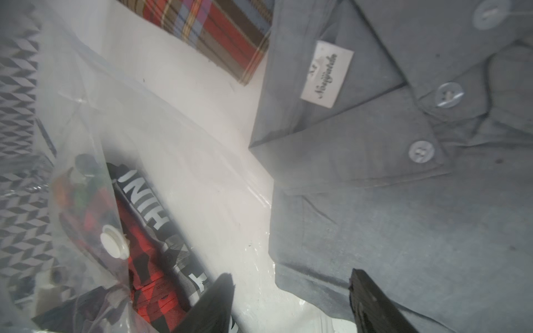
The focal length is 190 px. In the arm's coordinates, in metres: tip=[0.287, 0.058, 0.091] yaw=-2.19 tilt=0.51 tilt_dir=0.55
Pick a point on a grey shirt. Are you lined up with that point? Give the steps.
Grey shirt: pixel (415, 238)
Where the gripper would land: (313, 214)
Error right in the picture ≈ 0.068 m
Error up in the picture ≈ 0.001 m
Picture right, in the arm's axes = (cos(yaw), sin(yaw)) = (cos(-2.19), sin(-2.19)) = (-0.580, -0.814)
Picture up, in the arm's axes = (-sin(yaw), cos(yaw)) = (0.814, -0.580)
Move = error right * picture right + error up * picture up = 0.068 * (-0.580, -0.814) + 0.001 * (0.814, -0.580) = (-0.039, -0.056) m
New position = tip + move = (0.287, 0.058) + (-0.039, -0.056) = (0.248, 0.002) m
Distance to move = sqrt((-0.039)^2 + (-0.056)^2) = 0.068 m
Lined up (within 0.02 m)? 0.068 >= 0.02, so no
